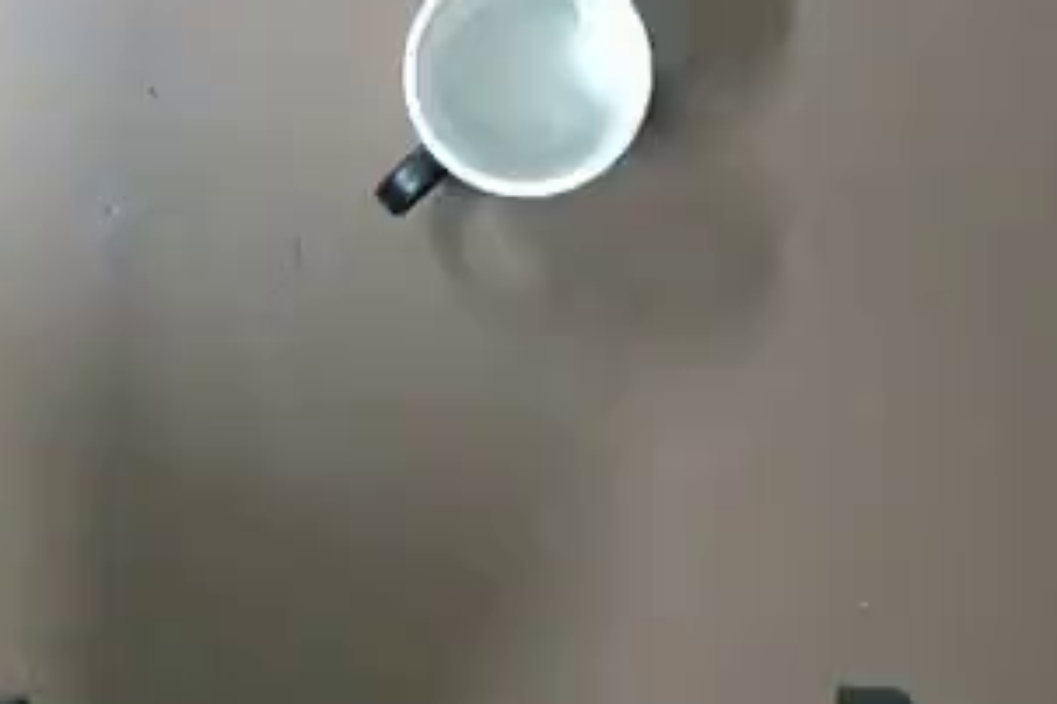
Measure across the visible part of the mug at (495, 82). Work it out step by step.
Real size ≈ 9.7 cm
Edges: (404, 82), (652, 82)
Size in pixels = 652 - 404 = 248 px
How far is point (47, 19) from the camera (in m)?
0.597
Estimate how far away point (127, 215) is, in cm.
60.3
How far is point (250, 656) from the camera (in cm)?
61.7
